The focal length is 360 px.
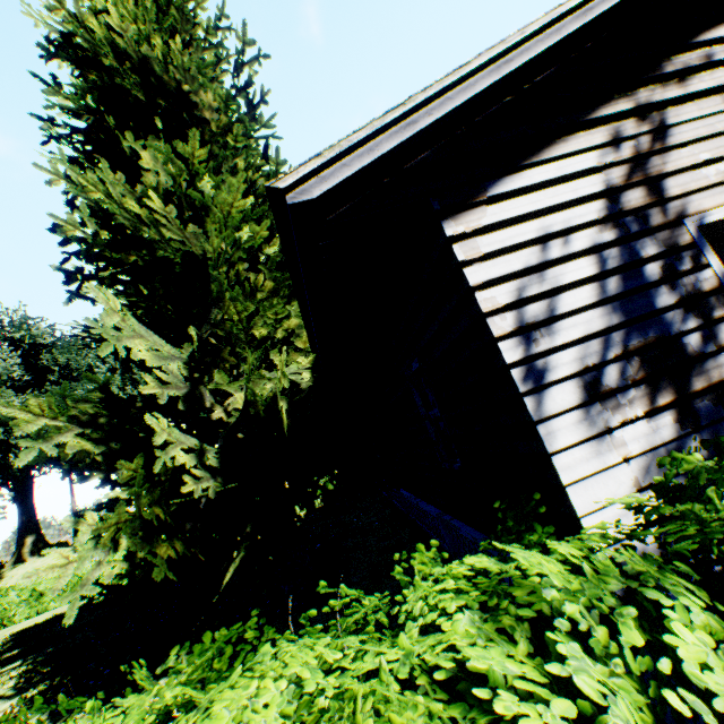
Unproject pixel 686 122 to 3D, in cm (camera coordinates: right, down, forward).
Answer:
(316, -234, 353)

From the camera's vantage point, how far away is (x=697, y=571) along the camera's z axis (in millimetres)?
1502

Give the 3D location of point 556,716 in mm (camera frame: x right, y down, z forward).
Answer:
(479, 876, 894)

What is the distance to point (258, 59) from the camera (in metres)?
11.4

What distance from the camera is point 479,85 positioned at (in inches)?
111

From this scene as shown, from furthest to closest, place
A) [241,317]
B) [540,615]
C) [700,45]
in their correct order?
[241,317] > [700,45] > [540,615]

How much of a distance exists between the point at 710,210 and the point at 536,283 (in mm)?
1866

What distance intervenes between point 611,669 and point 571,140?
3965mm

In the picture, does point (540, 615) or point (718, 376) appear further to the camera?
point (718, 376)

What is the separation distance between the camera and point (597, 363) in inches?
112

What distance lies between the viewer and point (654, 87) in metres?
3.62

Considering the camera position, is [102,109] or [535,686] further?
[102,109]

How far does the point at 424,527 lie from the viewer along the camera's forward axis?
9836 mm

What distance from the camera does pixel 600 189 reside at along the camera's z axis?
129 inches

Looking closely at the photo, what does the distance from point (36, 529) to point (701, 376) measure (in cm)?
6221

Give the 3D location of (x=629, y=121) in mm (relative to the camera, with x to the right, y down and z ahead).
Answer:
(2582, -2320, 3494)

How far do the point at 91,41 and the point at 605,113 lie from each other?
11.5 m

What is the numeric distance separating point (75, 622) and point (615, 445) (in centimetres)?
2211

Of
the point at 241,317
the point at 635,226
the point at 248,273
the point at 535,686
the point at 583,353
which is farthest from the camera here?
the point at 248,273

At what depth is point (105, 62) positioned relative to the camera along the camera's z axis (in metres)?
9.45

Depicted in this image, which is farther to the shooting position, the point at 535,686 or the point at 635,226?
the point at 635,226

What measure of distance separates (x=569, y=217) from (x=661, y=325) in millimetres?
1173

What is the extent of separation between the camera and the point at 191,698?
74.9 inches
